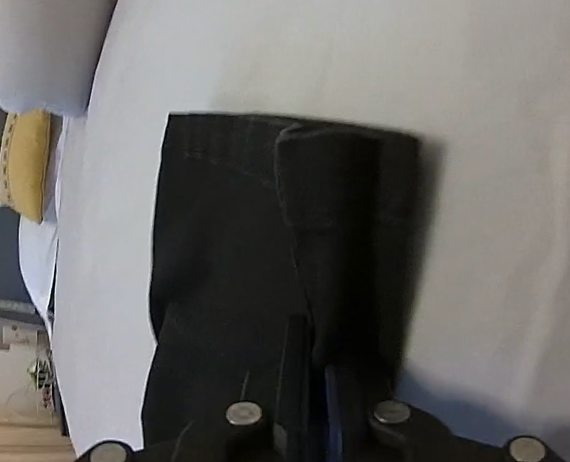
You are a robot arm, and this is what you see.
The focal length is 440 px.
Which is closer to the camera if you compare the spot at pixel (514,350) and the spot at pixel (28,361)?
spot at pixel (514,350)
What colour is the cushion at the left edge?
The cushion at the left edge is yellow.
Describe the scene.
A dark piece of fabric, apparently a garment, lies partly folded over on a pale, smooth surface. Dark gripper parts with round metal fasteners reach in from the bottom edge. Some household items are visible in the background on the left.
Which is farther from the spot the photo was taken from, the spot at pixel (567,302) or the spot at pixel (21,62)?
spot at pixel (21,62)
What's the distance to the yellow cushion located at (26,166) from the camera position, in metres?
1.322
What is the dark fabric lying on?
The dark fabric is lying on a pale, sheet-like surface.
